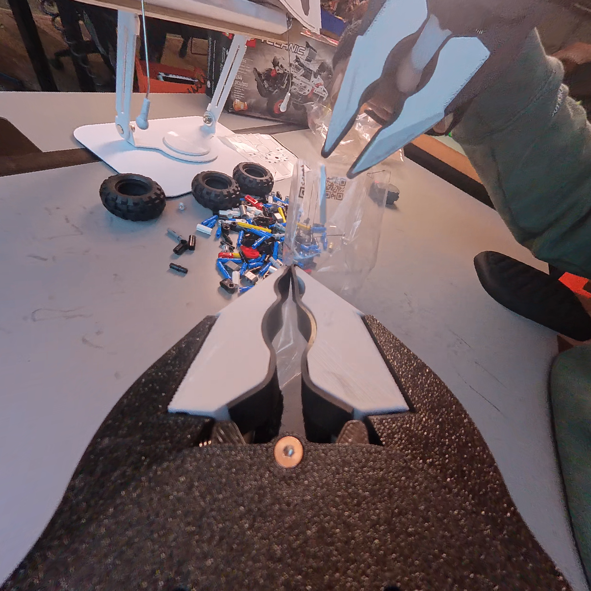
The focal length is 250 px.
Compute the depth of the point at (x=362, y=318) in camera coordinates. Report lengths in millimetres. I'd estimate 96 millimeters.
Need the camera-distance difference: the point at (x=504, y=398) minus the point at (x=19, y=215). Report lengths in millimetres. It's 36 millimeters deeper.
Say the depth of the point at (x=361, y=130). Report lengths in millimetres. The point at (x=361, y=130) sits about 547 millimeters away.
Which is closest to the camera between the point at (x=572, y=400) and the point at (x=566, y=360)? That would be the point at (x=572, y=400).
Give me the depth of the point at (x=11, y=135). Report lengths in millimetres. About 276 millimeters.
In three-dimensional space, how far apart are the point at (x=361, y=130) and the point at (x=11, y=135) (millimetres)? 566 millimeters
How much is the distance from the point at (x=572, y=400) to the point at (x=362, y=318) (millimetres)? Around 308 millimeters.
